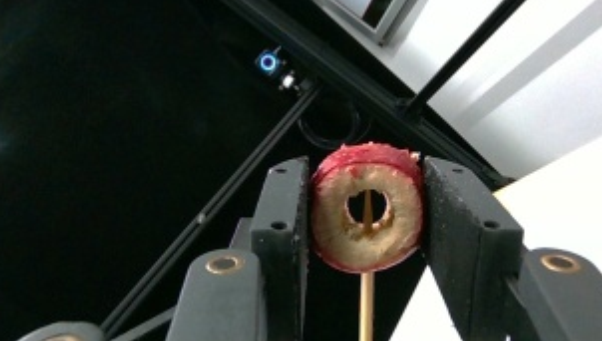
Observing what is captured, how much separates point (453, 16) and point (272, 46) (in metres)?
0.646

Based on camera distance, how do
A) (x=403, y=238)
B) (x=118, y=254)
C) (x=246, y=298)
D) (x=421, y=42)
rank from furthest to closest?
(x=421, y=42)
(x=118, y=254)
(x=403, y=238)
(x=246, y=298)

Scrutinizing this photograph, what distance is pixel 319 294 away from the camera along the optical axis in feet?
4.478

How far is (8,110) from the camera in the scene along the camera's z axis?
1.277 m

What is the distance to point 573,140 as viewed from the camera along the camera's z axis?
57.96 inches

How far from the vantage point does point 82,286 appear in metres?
1.207

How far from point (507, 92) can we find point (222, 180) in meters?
1.046

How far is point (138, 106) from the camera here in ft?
4.561

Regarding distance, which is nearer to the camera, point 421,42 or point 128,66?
point 128,66

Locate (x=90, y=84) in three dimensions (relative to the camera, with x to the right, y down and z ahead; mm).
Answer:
(-640, -263, 1365)

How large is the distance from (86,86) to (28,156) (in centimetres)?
26.2

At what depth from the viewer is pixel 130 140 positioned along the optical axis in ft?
4.446

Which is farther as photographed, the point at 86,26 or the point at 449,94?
the point at 449,94

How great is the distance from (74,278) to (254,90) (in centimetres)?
79.5

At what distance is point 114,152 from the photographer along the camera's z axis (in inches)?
52.39

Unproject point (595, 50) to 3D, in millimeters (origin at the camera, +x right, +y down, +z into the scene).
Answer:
(901, -367, 1256)

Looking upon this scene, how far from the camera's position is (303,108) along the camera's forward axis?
4.997ft

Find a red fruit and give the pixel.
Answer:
(367, 206)
